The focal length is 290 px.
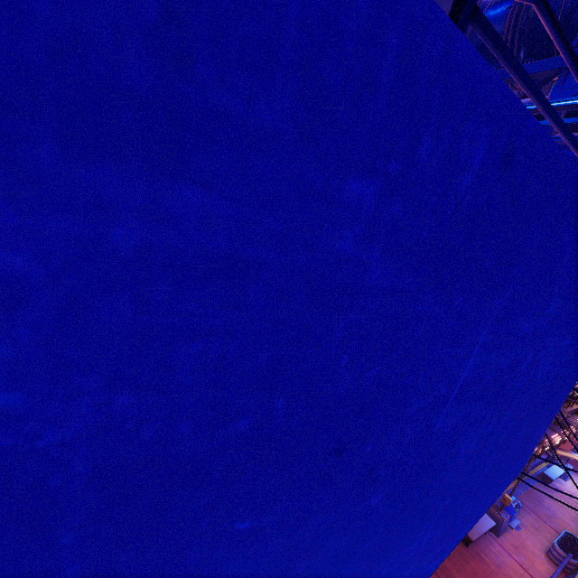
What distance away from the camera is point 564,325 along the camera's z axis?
2.17m

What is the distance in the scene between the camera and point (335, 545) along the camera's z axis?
161 centimetres

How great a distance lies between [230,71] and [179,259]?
39 centimetres

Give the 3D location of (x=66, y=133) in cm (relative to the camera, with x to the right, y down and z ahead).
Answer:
(-37, -26, 48)

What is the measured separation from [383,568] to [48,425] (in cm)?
268

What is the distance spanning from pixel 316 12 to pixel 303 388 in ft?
3.29

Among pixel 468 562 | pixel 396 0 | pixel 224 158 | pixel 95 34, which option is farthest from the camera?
pixel 468 562

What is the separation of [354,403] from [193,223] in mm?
954

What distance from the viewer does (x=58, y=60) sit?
447mm

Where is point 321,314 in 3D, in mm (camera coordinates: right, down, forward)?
(104, 82, 916)

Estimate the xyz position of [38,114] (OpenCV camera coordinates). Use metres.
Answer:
(-0.40, -0.28, 0.46)

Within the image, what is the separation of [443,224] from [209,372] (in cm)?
94

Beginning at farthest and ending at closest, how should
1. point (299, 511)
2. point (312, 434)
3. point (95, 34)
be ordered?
1. point (299, 511)
2. point (312, 434)
3. point (95, 34)

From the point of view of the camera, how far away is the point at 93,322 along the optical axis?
0.60 metres

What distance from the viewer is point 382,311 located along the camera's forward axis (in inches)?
41.6

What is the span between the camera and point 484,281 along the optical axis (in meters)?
1.34

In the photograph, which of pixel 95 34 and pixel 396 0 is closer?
pixel 95 34

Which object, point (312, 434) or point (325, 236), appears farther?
point (312, 434)

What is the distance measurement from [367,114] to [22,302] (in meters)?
0.86

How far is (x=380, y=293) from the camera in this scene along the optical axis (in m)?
1.01

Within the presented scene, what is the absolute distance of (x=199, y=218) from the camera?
24.8 inches

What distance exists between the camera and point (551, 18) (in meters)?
1.35

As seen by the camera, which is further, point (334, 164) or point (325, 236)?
point (325, 236)
